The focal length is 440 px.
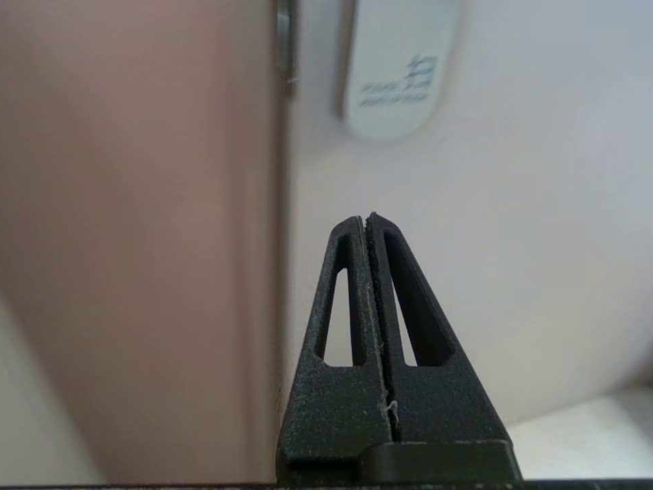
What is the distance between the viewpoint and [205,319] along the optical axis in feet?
1.992

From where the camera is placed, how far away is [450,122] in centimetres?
46.8

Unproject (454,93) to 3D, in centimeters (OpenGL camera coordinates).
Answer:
(12.8, 15.2, -44.6)

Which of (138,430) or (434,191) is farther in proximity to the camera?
(138,430)

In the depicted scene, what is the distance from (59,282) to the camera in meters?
0.514

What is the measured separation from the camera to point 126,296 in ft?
1.804

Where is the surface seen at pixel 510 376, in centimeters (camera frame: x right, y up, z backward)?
(37.5, -26.8, -89.6)

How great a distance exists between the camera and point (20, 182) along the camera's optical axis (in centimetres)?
43.6

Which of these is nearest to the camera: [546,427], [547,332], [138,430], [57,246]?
[57,246]

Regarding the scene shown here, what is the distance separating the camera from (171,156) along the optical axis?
459mm

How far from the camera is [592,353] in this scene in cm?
96.0

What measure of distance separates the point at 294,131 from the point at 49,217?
10.94 inches

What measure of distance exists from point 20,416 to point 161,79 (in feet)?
1.136

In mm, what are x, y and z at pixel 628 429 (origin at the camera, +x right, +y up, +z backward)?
(755, -459, -1091)

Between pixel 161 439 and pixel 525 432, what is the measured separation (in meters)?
0.834

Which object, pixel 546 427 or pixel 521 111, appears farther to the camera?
pixel 546 427

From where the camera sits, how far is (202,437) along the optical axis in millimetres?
771

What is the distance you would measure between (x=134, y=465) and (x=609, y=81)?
0.917 m

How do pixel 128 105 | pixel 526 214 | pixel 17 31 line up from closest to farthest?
pixel 17 31 → pixel 128 105 → pixel 526 214

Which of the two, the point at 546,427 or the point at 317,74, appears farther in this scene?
the point at 546,427

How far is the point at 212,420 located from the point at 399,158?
21.61 inches

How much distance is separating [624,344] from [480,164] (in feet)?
2.439

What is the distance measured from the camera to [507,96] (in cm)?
46.8
